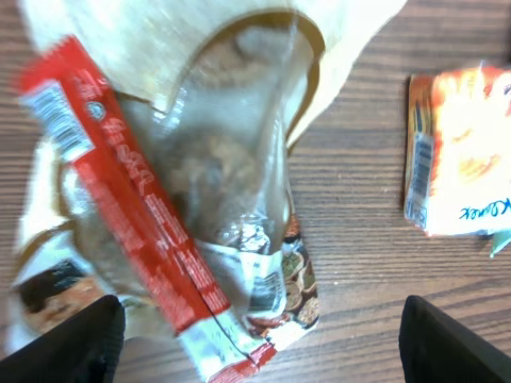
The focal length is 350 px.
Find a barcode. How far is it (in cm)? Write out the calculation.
Position in the image: (47, 101)
Edges: (38, 89), (84, 153)
Apparent size = √((84 - 38)² + (153 - 89)²) = 79 px
Physical size ≈ 3.2 cm
Depth = focal length · physical size / apparent size = 350 · 3.2 / 79 = 14.2 cm
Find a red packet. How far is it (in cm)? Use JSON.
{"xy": [68, 95], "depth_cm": 13.6}
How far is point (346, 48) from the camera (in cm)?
14.2
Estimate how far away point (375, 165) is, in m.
0.178
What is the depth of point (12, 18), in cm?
14.6
